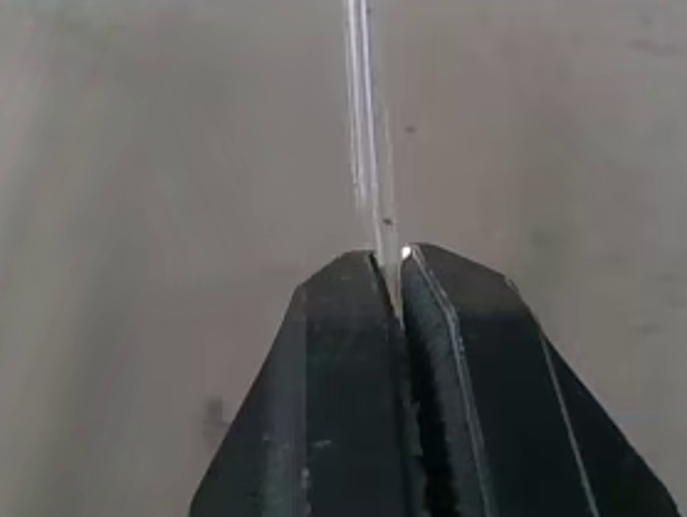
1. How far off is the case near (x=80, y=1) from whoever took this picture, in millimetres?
Roughly 114 millimetres.
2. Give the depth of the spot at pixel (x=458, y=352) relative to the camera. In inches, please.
Roughly 2.9 inches.
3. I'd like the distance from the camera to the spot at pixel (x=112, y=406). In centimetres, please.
Looks like 10.2 centimetres.
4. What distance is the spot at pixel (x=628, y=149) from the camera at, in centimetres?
I'd say 13.7 centimetres.
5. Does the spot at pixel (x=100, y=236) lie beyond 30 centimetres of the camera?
no
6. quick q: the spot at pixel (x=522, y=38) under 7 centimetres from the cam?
no
